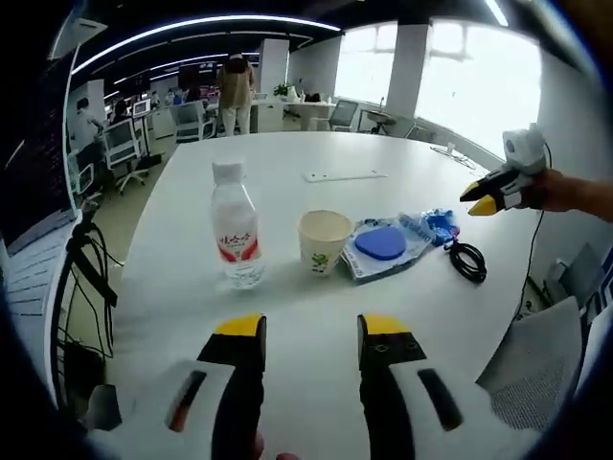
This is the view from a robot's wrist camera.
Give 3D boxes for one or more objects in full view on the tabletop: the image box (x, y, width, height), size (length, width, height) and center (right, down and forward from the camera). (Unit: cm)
1. paper cup: [298, 210, 55, 66]; [7.4, 6.4, 7.9]; [2.5, 2.5, 28.8] cm

